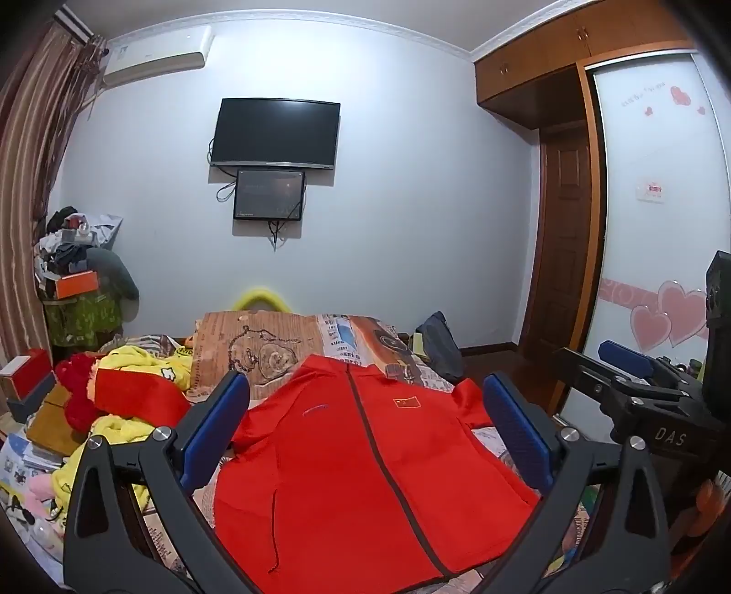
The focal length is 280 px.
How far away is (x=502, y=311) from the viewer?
7.187 feet

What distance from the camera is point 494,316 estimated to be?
2.171 m

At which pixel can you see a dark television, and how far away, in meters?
[275, 133], 1.329 meters

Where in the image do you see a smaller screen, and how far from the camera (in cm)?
(268,194), 141.1 cm

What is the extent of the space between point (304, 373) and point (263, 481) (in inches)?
14.62

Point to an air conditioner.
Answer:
[157,55]

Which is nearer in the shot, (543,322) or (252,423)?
(252,423)

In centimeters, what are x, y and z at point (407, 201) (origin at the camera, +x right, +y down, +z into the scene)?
(26.3, -59.6, 172.7)

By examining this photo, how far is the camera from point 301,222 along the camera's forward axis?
1576mm

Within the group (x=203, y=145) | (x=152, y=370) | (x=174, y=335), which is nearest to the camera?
(x=152, y=370)

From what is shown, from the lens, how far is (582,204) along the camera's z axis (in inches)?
59.92

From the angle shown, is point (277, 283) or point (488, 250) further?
point (488, 250)

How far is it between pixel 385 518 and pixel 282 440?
27.5 centimetres

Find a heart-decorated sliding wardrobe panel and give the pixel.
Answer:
(658, 205)

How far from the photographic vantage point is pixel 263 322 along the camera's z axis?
2.974ft

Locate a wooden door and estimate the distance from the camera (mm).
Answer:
[564,246], 1730 mm

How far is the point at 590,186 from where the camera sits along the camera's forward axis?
1419 mm

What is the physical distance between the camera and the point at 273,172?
54.66 inches

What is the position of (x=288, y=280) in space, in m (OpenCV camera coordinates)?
(-0.464, -0.078, 1.637)

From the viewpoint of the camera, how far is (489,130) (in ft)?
5.810

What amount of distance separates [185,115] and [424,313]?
6.888ft

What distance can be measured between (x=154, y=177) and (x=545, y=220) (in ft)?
9.302
